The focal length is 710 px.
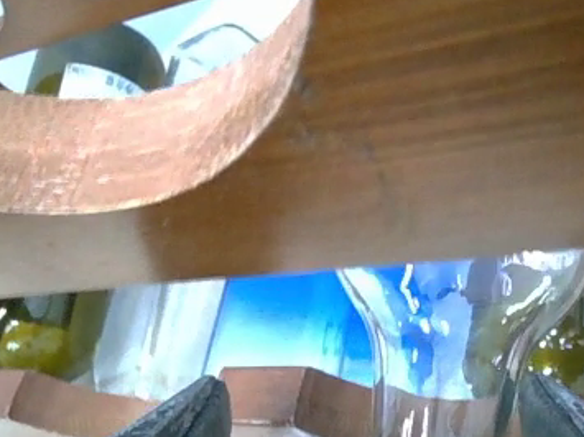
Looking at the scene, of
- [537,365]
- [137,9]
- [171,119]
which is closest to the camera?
[171,119]

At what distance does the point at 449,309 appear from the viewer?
0.121 metres

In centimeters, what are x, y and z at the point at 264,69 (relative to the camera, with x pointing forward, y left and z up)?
(6.4, 0.2, 1.3)

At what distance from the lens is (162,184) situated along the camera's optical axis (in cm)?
6.9

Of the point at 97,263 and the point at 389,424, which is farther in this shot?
the point at 389,424

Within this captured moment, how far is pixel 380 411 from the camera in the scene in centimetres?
13.1

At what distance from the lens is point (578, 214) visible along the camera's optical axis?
0.053m

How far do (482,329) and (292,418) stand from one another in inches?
2.06

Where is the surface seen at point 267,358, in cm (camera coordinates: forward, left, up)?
(25.2, 0.8, -5.0)

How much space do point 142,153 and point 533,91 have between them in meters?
0.042

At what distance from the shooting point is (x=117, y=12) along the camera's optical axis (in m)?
0.356

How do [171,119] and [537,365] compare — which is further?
[537,365]

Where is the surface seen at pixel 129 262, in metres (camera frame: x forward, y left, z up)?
(0.080, 0.017, -0.005)

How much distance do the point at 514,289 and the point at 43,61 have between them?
0.379m

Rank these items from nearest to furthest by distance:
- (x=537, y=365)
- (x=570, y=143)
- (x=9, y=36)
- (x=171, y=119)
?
(x=570, y=143) < (x=171, y=119) < (x=537, y=365) < (x=9, y=36)

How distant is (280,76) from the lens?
56mm

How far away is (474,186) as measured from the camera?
0.054 metres

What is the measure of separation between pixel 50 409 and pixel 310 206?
0.173 meters

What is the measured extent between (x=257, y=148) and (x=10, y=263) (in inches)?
1.73

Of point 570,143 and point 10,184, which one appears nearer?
point 570,143

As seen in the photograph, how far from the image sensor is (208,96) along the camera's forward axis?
0.071m

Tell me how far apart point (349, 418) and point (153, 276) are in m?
0.089

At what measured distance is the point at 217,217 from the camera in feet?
0.223
